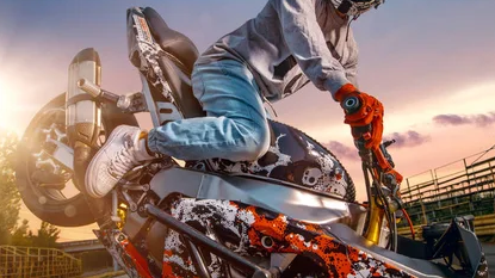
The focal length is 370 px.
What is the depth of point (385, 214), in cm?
98.3
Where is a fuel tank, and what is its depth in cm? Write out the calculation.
Position in the image: (292, 164)
Opposite edges: (189, 162), (348, 174)
Size in the image = sqrt((348 - 189)^2 + (174 - 162)^2) = 159 px
True size ≈ 46.7 cm
Depth = focal length * true size / size in the image = 370 * 46.7 / 159 = 108.7 cm
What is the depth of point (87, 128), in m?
1.42
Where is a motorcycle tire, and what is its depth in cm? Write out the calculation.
Position in the image: (31, 172)
Opposite edges: (37, 112), (59, 226)
Size in the image = sqrt((59 - 37)^2 + (226 - 112)^2) = 116 px
True size ≈ 52.2 cm
Depth = focal length * true size / size in the image = 370 * 52.2 / 116 = 166.5 cm
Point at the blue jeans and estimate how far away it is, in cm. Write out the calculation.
Position in the image: (222, 119)
Opposite edges: (169, 155), (257, 87)
Size in the image = sqrt((257 - 169)^2 + (155 - 87)^2) = 111 px
True size ≈ 33.9 cm
Depth = focal length * true size / size in the image = 370 * 33.9 / 111 = 113.0 cm
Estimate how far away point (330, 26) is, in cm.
130.9
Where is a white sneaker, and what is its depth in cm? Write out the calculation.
Position in the image: (116, 159)
Opposite edges: (87, 192), (142, 130)
Size in the image = sqrt((142 - 87)^2 + (192 - 130)^2) = 83 px
True size ≈ 27.1 cm
Depth = focal length * true size / size in the image = 370 * 27.1 / 83 = 120.8 cm
